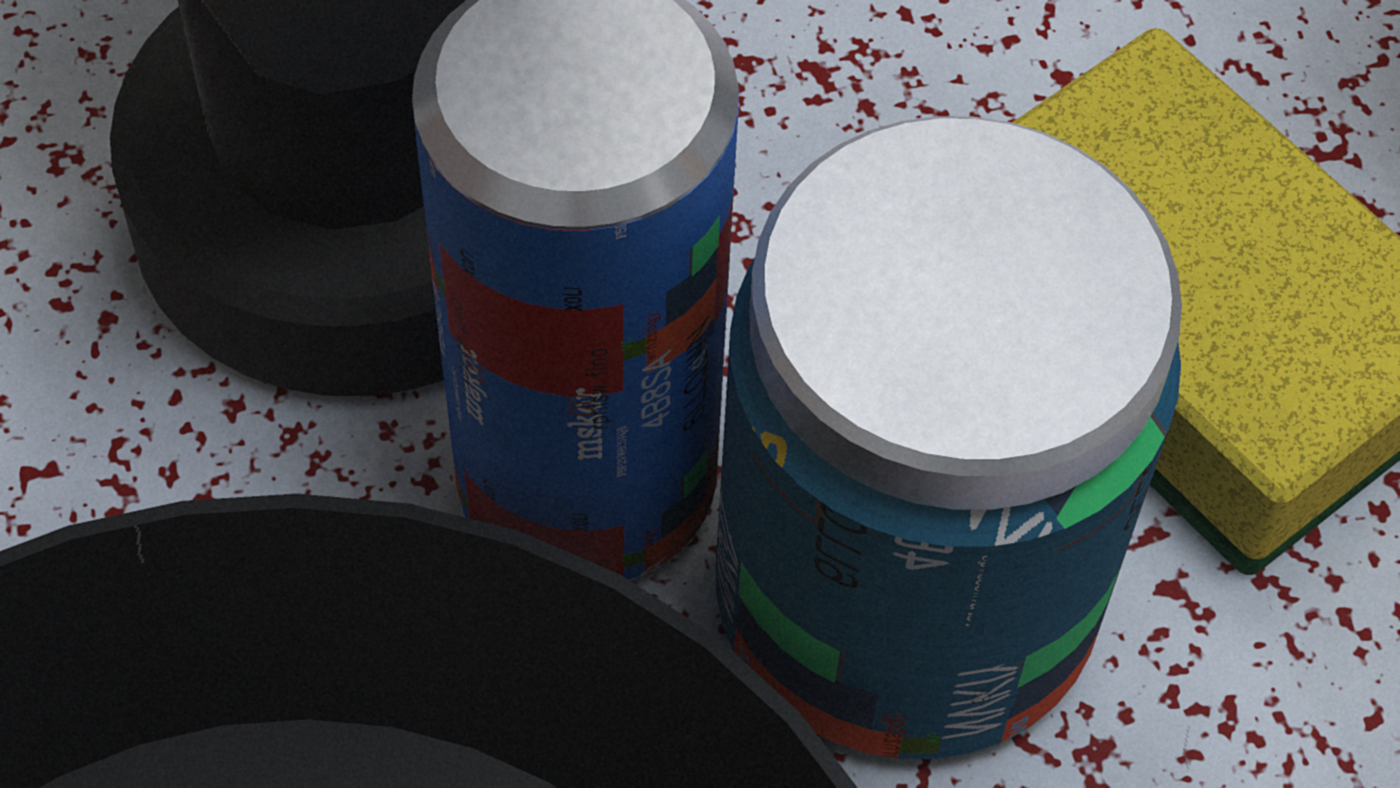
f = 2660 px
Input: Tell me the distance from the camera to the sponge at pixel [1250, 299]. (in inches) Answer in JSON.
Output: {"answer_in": 20.9}
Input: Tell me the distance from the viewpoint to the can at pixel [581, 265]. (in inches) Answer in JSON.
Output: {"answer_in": 16.9}
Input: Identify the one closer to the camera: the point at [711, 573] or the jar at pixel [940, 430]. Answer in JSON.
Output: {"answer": "jar at pixel [940, 430]"}
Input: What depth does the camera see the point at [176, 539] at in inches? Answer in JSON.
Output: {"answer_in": 19.3}
